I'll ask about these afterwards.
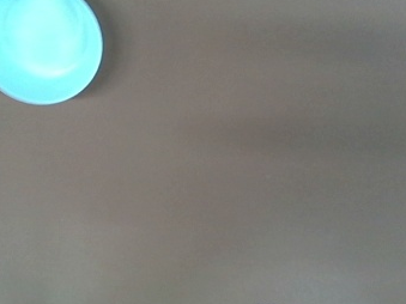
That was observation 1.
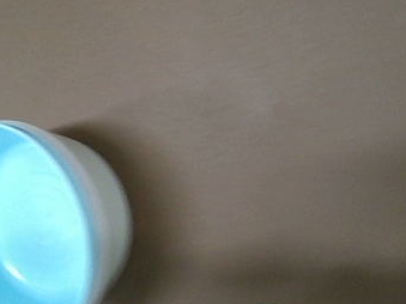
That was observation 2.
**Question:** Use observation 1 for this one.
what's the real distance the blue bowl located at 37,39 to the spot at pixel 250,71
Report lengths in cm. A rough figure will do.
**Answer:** 23cm

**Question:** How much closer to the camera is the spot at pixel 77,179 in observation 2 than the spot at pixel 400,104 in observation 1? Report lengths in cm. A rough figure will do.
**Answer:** 33cm

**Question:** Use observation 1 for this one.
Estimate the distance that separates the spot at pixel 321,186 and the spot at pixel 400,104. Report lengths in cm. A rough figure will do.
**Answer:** 13cm

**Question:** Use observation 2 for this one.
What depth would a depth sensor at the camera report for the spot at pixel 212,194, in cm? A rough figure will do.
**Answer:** 25cm

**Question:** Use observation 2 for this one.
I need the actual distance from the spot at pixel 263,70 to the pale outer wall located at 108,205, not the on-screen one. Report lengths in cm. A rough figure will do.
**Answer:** 10cm

